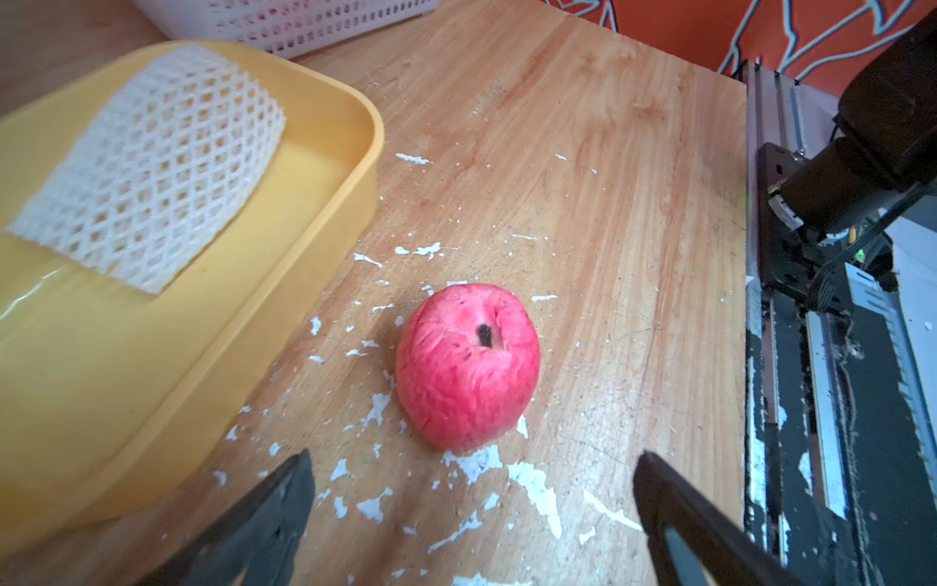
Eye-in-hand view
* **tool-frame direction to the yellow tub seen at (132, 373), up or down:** down
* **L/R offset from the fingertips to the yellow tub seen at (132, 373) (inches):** 7 to the left
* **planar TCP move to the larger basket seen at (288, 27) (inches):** 7 to the left, then 6 up
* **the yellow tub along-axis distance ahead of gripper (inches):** 3
